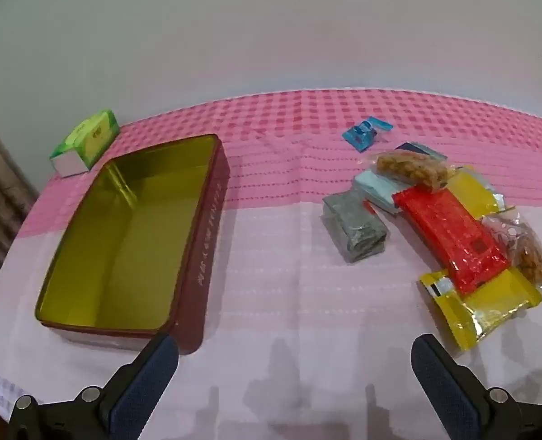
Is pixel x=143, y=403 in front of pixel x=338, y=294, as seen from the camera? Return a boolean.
true
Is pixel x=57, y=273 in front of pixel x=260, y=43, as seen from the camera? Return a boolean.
true
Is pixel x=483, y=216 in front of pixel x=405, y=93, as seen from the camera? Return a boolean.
true
